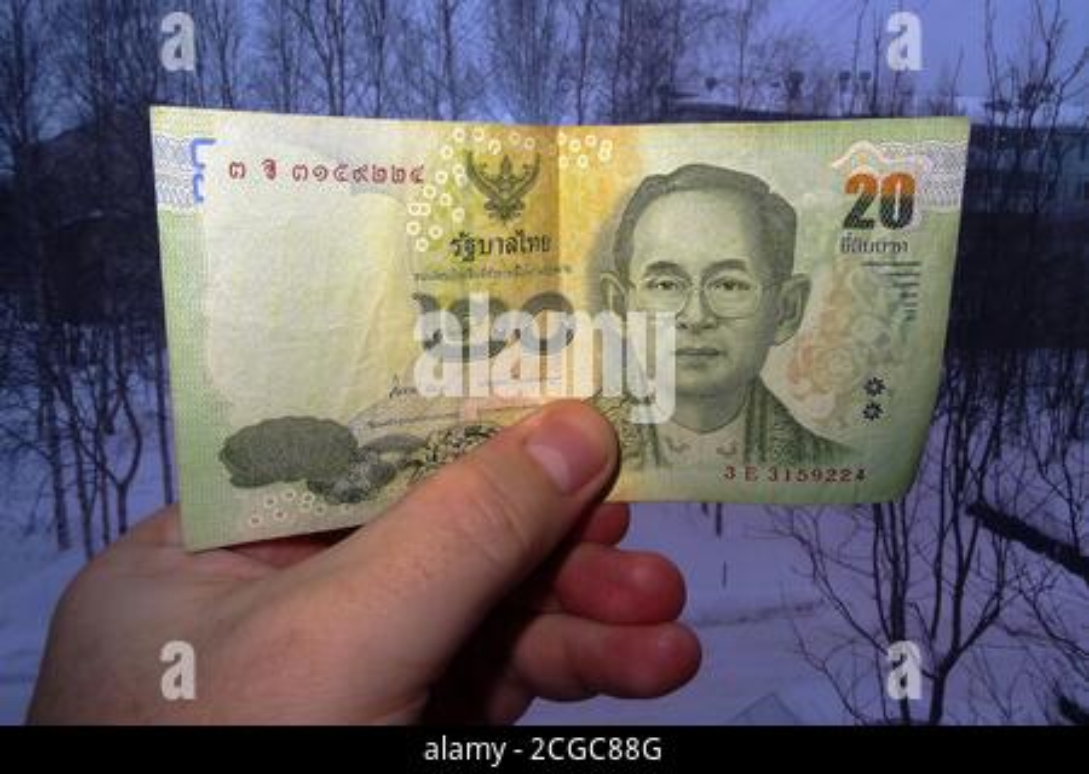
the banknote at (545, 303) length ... 13.5 cm.
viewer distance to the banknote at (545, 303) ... 16.8 cm.
